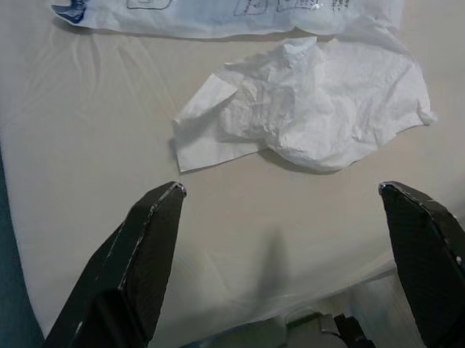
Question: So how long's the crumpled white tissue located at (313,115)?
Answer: 15.0 centimetres.

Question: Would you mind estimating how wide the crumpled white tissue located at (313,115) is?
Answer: Probably around 7.7 centimetres.

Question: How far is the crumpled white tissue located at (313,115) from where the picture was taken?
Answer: Maybe 20.9 centimetres.

